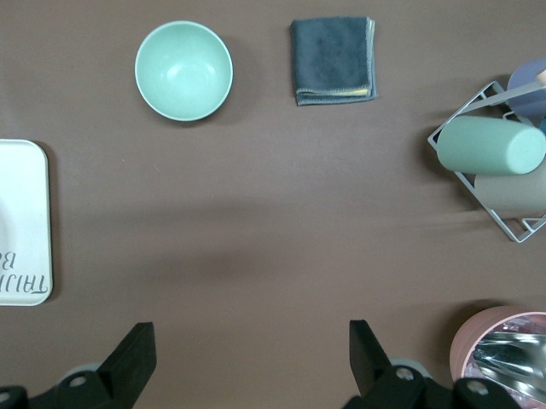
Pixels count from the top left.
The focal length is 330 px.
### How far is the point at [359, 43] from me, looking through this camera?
49 centimeters

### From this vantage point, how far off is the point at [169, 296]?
54 centimeters

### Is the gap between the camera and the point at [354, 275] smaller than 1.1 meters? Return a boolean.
True

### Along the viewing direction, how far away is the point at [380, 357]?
12 centimeters

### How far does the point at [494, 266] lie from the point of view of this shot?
54 centimeters

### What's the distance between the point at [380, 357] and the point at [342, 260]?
43 centimeters

